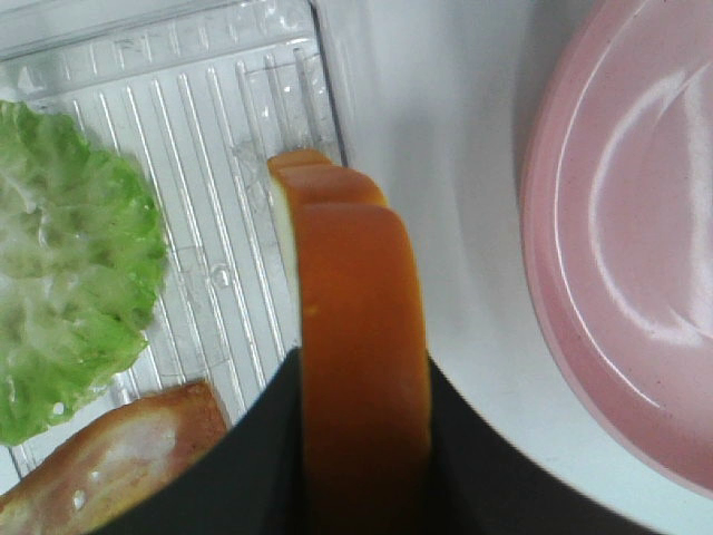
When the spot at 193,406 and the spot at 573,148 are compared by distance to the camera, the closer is the spot at 573,148.
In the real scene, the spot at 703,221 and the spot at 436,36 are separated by 0.112 meters, point to point.
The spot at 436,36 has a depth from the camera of 0.191 meters.
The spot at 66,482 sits 0.202 meters from the camera.
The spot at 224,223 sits 0.214 meters from the camera.
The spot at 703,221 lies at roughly 0.190 meters from the camera.
